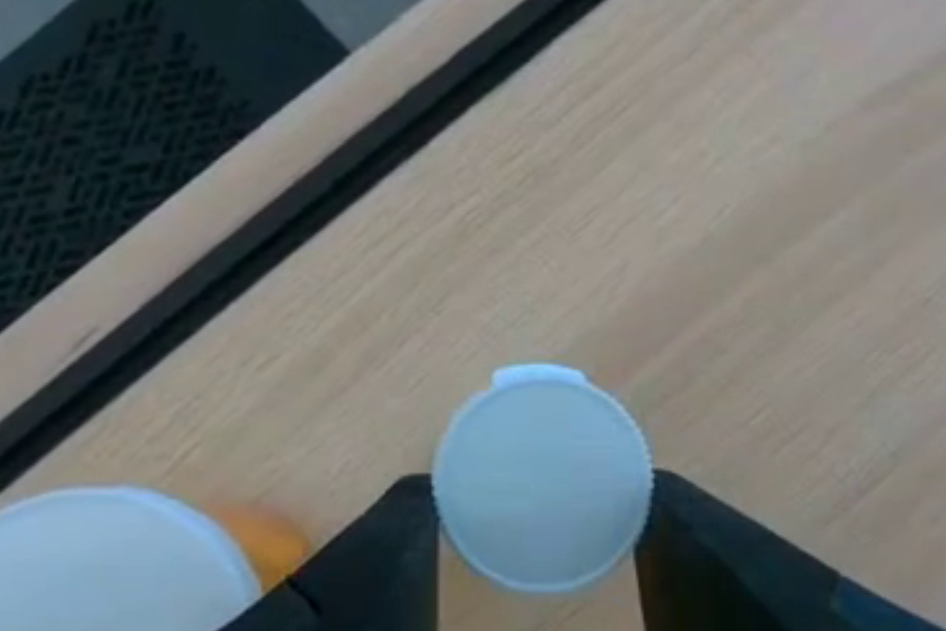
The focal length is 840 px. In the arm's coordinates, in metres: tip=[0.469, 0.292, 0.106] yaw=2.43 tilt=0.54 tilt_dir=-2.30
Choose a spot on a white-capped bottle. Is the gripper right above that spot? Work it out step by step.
White-capped bottle: pixel (541, 477)
Spot straight below the gripper: (533, 513)
Gap right in the picture ≈ 0.000 m
Gap up in the picture ≈ 0.004 m
Picture right, in the arm's axes = (cos(yaw), sin(yaw)) = (cos(2.43), sin(2.43)) = (-0.757, 0.653)
Picture up, in the arm's axes = (-sin(yaw), cos(yaw)) = (-0.653, -0.757)
Move = gap right · picture right + gap up · picture up = 0.000 · (-0.757, 0.653) + 0.004 · (-0.653, -0.757) = (-0.003, -0.003) m
Goal = tip + move = (0.469, 0.292) + (-0.003, -0.003) = (0.466, 0.289) m
Distance to move = √((-0.003)² + (-0.003)²) = 0.004 m
Lined up (within 0.02 m)? 0.004 < 0.02, so yes
